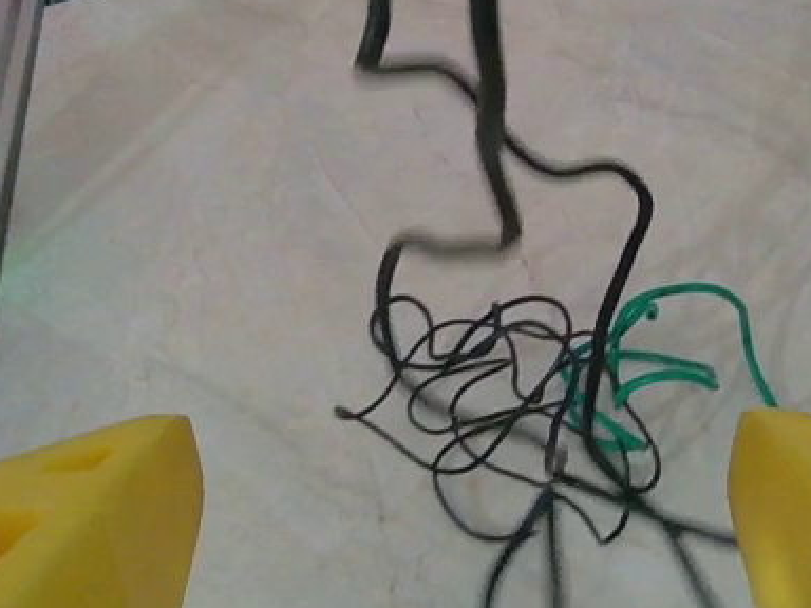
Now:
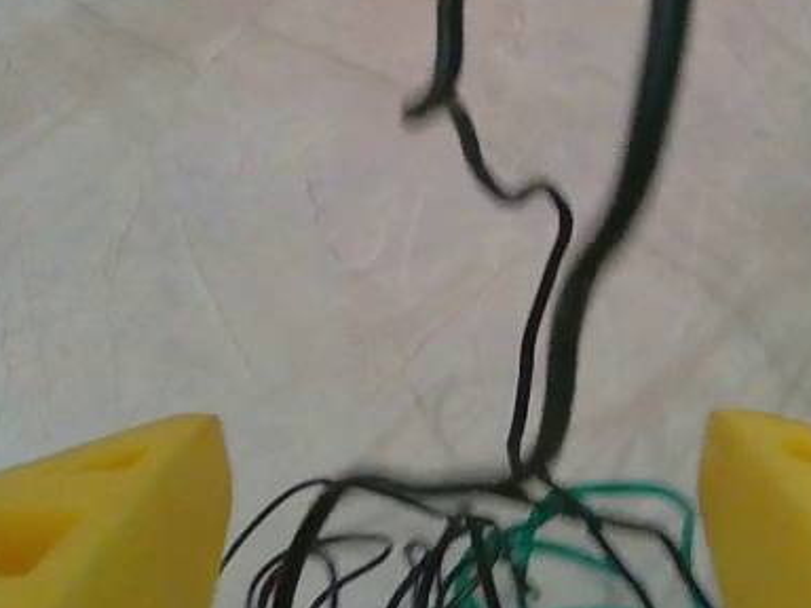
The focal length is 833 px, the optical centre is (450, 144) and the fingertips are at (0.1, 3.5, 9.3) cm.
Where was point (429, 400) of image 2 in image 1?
[532, 260]
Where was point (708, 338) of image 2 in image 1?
[765, 184]
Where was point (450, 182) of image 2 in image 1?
[527, 92]
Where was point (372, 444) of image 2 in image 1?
[486, 293]
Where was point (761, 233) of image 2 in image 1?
out of view
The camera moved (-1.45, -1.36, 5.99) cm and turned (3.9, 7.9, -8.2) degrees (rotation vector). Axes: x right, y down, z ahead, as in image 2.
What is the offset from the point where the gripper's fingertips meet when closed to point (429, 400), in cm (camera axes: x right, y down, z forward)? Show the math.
Same point in image 1: (532, 260)
Lens distortion: small
With the camera's turn undone = (532, 260) rotated by (-3.9, -7.9, 8.2) degrees = (396, 320)
Shift in y = 320 - 400 = -80 px
Pixels from centre = 320 - 144 = 176 px
Depth = (focal length × move down - pixels from centre × move ahead) / shift = (833 × (-1.36) - 176 × 5.99) / (-80) = (-1132.88 - 1054.24) / (-80) = -2187.12 / (-80) = 27.3 cm
Right of the camera = (x - centre x) × depth / focal length = (429 - 450) × 27.3 / 833 = -0.7 cm
Down from the camera = (y - centre y) × depth / focal length = (400 - 144) × 27.3 / 833 = 8.4 cm
Offset = (right, down, depth) - fingertips = (-0.7, 8.4, 27.3) - (0.1, 3.5, 9.3) = (-0.8, 4.9, 18.0) cm
Would closing now pinch that exact spot? no
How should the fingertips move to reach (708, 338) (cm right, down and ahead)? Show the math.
Same point in image 1: (765, 184)
Lens distortion: small
With the camera's turn undone = (765, 184) rotated by (-3.9, -7.9, 8.2) degrees = (629, 273)
Shift in x = 629 - 708 = -79 px
Pixels from centre = 629 - 450 = 179 px
Depth = (focal length × move right - pixels from centre × move ahead) / shift = (833 × (-1.45) - 179 × 5.99) / (-79) = (-1207.85 - 1072.21) / (-79) = -2280.06 / (-79) = 28.9 cm
Right of the camera = (x - centre x) × depth / focal length = (708 - 450) × 28.9 / 833 = 9.0 cm
Down from the camera = (y - centre y) × depth / focal length = (338 - 144) × 28.9 / 833 = 6.7 cm
Offset = (right, down, depth) - fingertips = (9.0, 6.7, 28.9) - (0.1, 3.5, 9.3) = (8.9, 3.2, 19.6) cm
Would closing now pinch that exact spot? no
